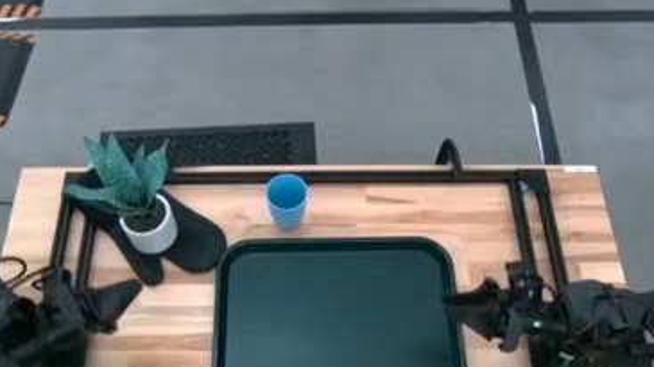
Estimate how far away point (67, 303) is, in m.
0.763
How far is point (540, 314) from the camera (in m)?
0.842
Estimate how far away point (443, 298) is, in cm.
90.4
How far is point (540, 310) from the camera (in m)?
0.841
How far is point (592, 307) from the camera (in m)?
0.769
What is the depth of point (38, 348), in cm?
81.9
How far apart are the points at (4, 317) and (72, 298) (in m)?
0.093
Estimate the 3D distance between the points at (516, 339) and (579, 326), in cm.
9.8
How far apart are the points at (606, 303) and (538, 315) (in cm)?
9.7
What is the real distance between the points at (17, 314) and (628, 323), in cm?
87.6
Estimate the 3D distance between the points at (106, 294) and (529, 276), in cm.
61.1
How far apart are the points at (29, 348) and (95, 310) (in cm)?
11.2
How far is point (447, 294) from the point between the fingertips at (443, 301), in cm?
2.7
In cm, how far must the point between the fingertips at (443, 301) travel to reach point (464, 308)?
4.5
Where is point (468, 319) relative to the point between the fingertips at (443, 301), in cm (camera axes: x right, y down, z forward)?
2.7, 2.4, -3.8
